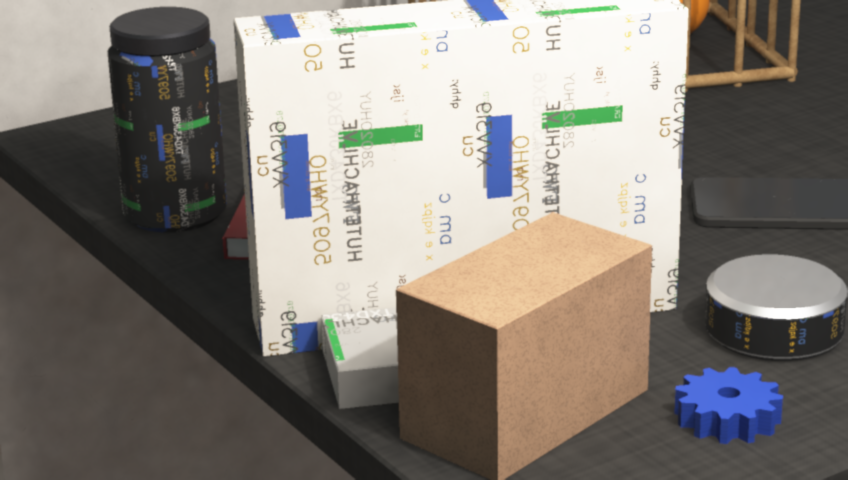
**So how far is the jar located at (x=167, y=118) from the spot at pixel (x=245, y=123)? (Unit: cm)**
18.9 cm

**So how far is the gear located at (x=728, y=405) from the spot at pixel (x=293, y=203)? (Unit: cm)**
27.9 cm

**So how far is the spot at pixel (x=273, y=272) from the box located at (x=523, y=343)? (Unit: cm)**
19.9 cm

